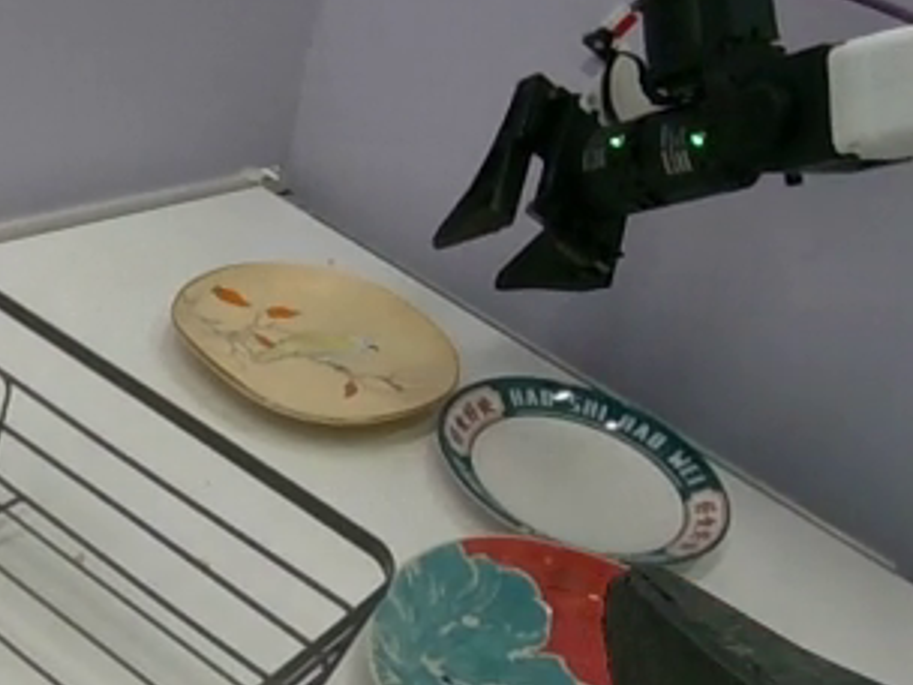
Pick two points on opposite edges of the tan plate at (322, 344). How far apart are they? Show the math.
Real span ≈ 20.5 cm
Opposite edges: (175, 298), (452, 390)
Span in the image = √((452 − 175)² + (390 − 298)²) = 292 px
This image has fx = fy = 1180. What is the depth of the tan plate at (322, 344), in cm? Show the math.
Depth = focal length × real span ÷ span in the image = 1180 × 20.5 ÷ 292 = 82.8 cm
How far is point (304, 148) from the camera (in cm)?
110.8
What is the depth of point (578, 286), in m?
0.769
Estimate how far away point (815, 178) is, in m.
0.805
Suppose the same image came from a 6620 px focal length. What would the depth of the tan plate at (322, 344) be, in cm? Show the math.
Depth = focal length × real span ÷ span in the image = 6620 × 20.5 ÷ 292 = 464.8 cm
